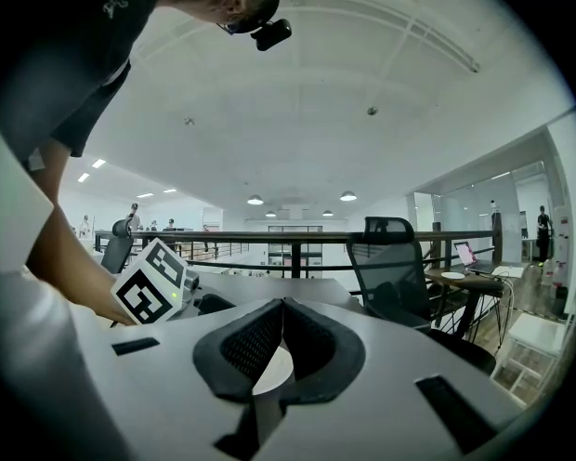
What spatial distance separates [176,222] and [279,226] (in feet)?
15.116

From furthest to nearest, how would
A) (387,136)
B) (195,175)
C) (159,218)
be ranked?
(159,218) > (195,175) > (387,136)

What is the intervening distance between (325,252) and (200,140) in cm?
667.1

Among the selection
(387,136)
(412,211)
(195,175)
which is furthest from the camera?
(195,175)

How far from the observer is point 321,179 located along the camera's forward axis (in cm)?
447.1

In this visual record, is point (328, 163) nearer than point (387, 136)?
No

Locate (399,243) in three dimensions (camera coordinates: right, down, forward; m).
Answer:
(0.692, 0.079, 0.739)

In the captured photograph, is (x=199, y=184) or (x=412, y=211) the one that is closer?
(x=412, y=211)

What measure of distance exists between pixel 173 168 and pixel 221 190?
1.752 meters

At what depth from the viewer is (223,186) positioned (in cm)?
446.4

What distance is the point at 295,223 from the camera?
6571mm

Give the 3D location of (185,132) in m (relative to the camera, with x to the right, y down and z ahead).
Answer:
(-2.272, -2.173, 2.307)

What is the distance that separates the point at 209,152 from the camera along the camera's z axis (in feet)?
10.127

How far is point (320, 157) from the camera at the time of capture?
3605 millimetres

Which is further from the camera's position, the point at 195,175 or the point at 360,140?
the point at 195,175

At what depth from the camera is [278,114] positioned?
237.1cm

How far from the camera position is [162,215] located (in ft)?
16.179

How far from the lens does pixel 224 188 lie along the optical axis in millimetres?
4548

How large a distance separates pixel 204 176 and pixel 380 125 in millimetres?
4924

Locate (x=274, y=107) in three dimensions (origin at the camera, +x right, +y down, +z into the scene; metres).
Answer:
(-0.254, -2.383, 2.193)

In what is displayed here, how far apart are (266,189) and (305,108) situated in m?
3.041

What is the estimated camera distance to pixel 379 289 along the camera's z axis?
2.080ft

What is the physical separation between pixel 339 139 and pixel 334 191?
222.6 cm
